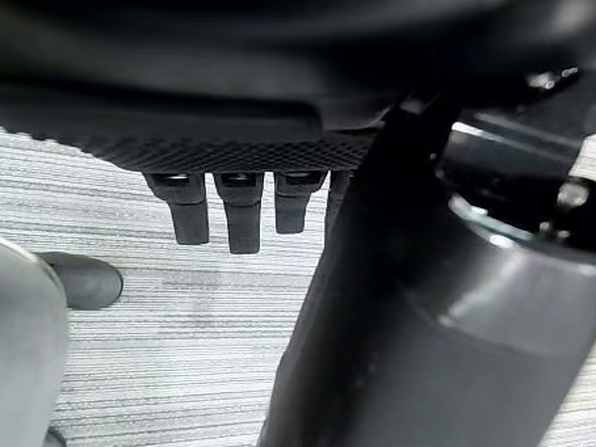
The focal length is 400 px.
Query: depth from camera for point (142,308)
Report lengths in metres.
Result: 0.545 metres
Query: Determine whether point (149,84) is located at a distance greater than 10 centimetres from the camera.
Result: nope
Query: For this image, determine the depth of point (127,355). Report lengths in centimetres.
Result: 53.6 centimetres
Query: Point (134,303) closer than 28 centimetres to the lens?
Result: nope
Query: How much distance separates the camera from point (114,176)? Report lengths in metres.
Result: 0.543 metres
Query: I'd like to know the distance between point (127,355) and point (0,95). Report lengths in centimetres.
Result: 55.0 centimetres
